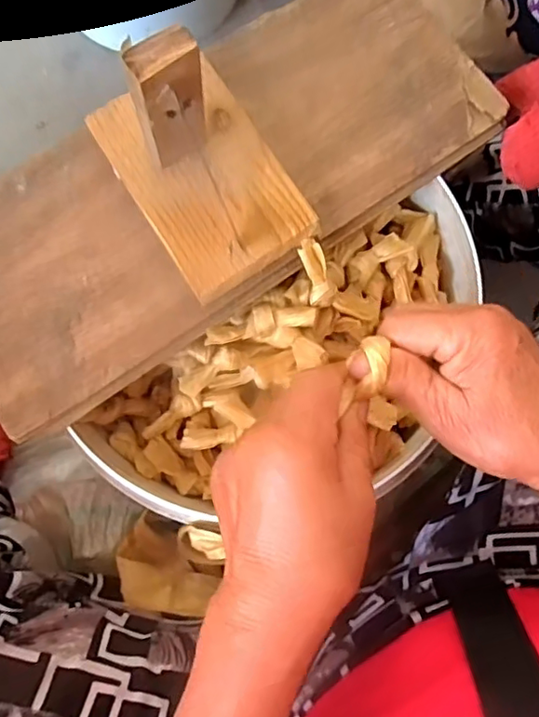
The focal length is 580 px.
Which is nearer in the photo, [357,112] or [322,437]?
[322,437]

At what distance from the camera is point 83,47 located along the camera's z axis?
778 mm

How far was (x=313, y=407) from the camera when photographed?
0.857 feet

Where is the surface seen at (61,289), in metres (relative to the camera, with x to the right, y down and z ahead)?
(-0.134, -0.044, 0.374)

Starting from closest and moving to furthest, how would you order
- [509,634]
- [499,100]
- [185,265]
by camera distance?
[509,634]
[185,265]
[499,100]

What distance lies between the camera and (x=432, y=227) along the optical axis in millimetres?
427

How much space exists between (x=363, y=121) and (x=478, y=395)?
0.220m

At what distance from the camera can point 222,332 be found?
37.8 cm

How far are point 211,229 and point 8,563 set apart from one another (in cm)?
27.0

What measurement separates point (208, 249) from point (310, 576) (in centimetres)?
19.9

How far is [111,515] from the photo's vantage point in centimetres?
45.8

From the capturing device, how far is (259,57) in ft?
1.305

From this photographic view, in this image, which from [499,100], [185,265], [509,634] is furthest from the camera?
[499,100]

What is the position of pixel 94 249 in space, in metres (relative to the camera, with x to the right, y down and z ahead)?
(-0.114, -0.071, 0.379)

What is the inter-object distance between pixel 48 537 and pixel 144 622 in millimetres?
140

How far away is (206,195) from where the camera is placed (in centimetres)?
36.1

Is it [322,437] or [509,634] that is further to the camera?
[509,634]

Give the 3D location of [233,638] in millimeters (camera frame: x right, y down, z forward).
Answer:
(-15, 120, 248)

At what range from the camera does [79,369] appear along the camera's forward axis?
1.191 ft

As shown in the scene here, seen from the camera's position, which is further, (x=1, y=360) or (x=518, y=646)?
(x=1, y=360)

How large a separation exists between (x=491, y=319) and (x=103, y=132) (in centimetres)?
26.5

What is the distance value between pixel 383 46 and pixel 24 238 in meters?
0.277

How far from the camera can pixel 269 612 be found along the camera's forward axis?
248 mm
